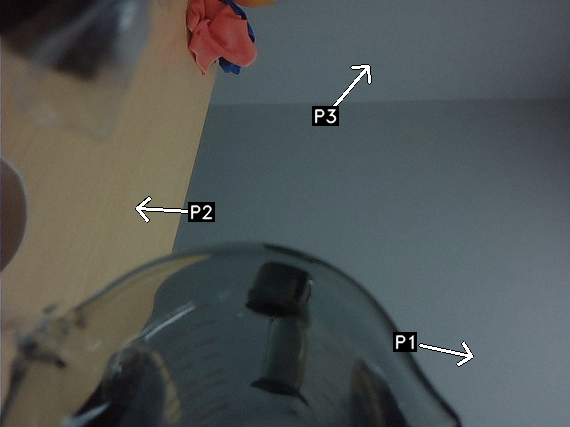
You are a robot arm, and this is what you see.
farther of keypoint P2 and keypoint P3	Keypoint P3
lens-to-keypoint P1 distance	152 centimetres
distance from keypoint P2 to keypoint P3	185 centimetres
